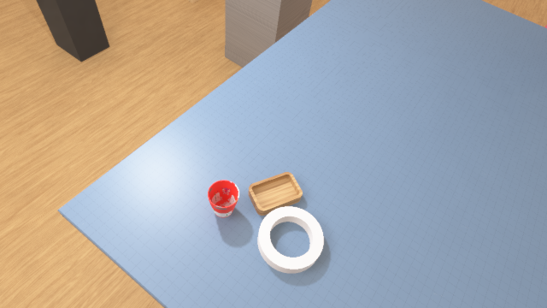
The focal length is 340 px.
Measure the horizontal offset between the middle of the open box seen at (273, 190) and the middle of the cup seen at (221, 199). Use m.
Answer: 0.10 m
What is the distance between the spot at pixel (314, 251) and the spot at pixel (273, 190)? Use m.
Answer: 0.14 m
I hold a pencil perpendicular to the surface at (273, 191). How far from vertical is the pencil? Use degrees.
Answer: 0°
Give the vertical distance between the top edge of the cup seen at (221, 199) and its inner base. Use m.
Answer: 0.05 m
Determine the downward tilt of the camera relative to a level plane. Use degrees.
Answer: 54°
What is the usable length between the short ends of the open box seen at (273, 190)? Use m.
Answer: 0.08 m
